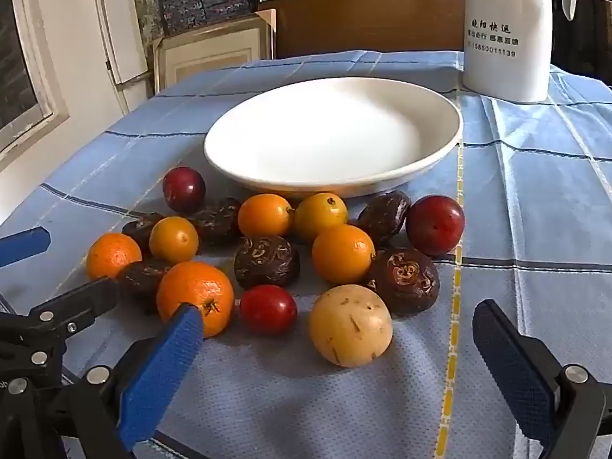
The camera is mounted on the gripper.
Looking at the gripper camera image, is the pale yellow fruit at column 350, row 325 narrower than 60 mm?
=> yes
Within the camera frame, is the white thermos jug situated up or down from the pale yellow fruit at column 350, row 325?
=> up
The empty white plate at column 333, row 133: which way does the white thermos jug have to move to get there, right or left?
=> left
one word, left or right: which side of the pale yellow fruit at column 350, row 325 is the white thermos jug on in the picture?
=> right
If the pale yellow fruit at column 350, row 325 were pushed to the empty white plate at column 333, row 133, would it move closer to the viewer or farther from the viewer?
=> farther
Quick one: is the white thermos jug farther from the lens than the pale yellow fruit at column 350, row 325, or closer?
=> farther
